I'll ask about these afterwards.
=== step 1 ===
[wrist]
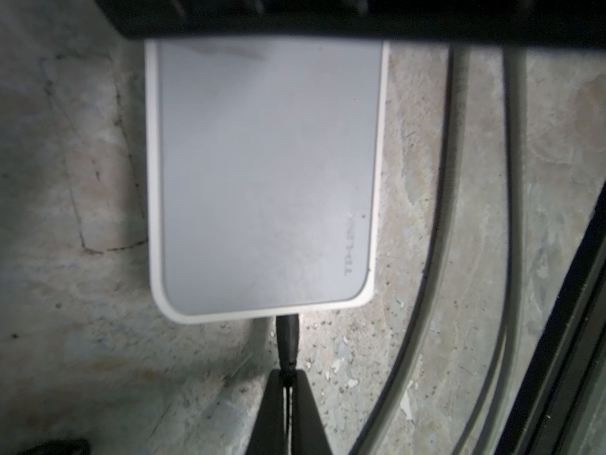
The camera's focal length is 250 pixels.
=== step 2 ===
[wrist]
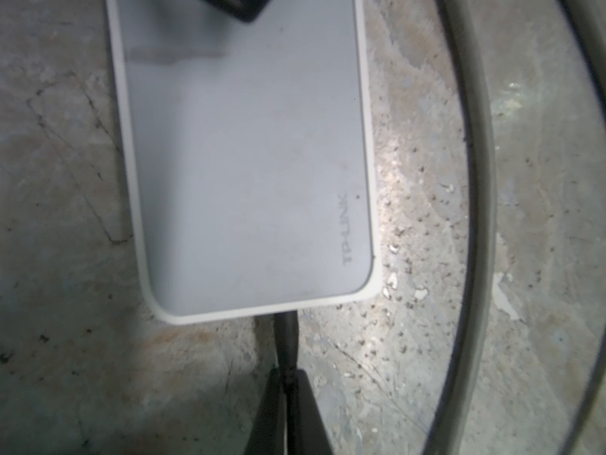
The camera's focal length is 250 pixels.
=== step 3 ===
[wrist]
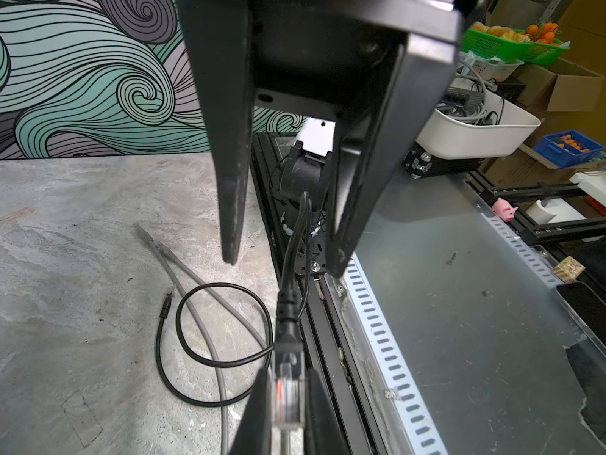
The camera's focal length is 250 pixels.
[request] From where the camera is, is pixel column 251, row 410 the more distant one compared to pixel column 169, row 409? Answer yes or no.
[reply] no
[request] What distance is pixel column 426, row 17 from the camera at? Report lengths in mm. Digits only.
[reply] 79
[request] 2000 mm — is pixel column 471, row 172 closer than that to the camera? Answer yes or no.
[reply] yes
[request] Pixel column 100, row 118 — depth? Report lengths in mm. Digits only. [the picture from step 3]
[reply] 531
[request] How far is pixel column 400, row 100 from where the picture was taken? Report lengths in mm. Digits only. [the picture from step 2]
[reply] 102
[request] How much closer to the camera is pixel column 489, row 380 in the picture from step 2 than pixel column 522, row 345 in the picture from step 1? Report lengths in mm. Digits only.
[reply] 55
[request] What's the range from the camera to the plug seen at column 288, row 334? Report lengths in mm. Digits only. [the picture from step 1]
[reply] 85
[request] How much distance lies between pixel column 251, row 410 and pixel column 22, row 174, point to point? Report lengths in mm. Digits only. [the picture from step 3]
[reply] 656
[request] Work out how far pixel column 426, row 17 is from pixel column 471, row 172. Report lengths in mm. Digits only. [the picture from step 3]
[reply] 739
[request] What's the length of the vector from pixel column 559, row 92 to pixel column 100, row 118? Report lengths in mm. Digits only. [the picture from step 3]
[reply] 2377
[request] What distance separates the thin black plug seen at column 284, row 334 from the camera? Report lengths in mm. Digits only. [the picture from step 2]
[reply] 90
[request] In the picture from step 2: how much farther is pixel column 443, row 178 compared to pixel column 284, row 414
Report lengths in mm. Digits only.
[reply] 31
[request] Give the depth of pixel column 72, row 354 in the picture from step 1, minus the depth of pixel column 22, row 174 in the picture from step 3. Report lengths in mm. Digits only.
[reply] -371
